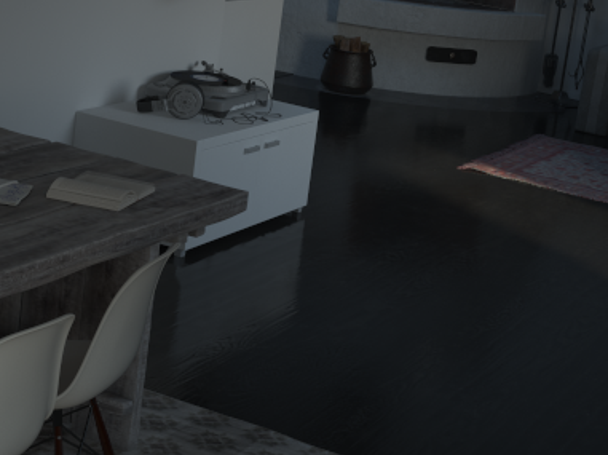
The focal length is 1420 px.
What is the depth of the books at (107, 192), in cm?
381.2
